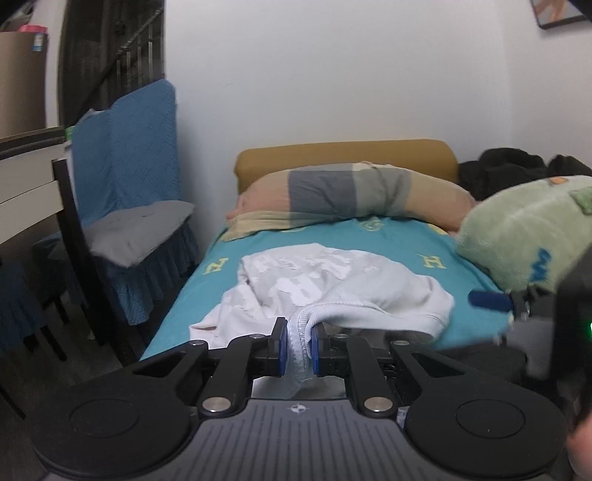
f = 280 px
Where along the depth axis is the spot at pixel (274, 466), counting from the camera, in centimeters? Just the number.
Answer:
4.1
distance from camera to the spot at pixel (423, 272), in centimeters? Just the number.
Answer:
41.3
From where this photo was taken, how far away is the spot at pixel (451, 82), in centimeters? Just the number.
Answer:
82.9
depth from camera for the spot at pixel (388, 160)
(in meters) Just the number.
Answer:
0.873
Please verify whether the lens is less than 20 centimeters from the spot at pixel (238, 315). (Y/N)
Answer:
N
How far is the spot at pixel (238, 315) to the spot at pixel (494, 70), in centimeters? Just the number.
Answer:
137.1
